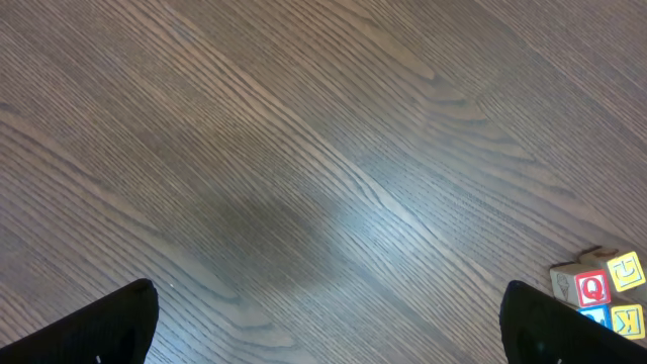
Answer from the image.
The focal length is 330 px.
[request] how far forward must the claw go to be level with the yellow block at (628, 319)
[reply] 0.140 m
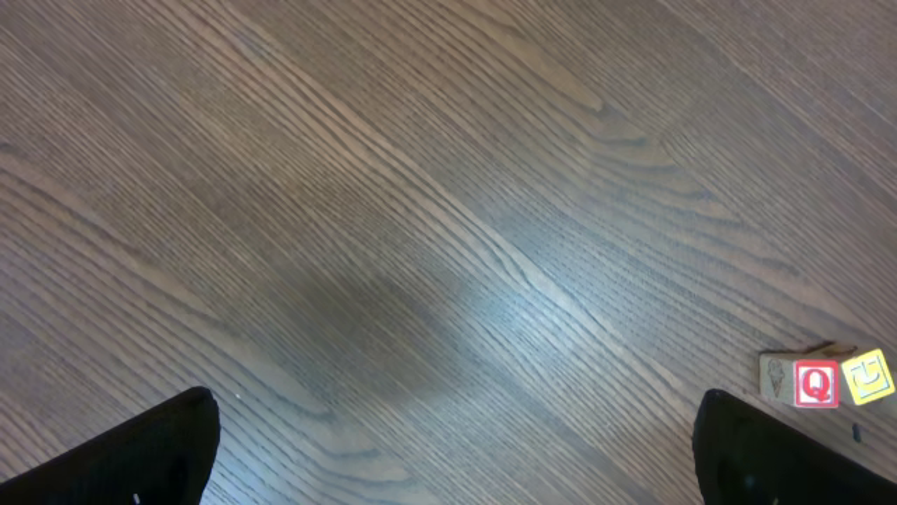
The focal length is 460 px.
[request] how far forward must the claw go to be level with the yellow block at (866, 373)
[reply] 0.160 m
